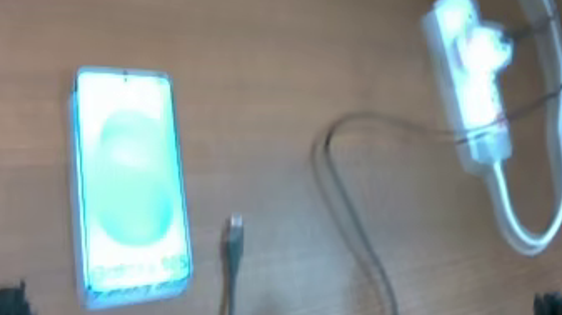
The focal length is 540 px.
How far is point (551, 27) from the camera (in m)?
0.90
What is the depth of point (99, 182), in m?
0.35
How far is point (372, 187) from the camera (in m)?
0.52
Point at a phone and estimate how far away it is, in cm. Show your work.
Pixel: (132, 224)
Edges: (120, 71), (137, 302)
Apparent size = √((137 − 120)² + (302 − 71)²) = 232 px
Real size ≈ 16.0 cm
Distance from the camera = focal length × real size / apparent size = 540 × 16.0 / 232 = 37.2 cm
